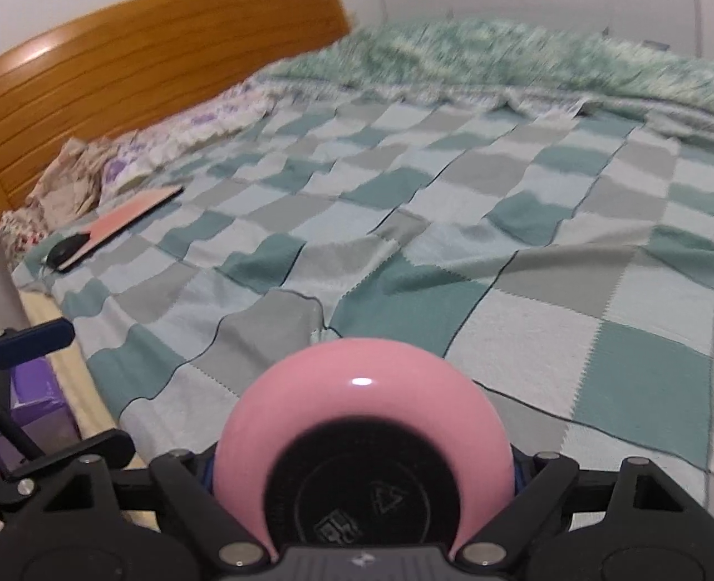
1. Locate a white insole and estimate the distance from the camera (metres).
I'd need a view that shows the white insole, and this one doesn't.
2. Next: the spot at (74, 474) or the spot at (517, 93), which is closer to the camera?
The spot at (74, 474), I think.
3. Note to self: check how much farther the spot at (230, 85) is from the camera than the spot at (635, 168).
About 0.998 m.
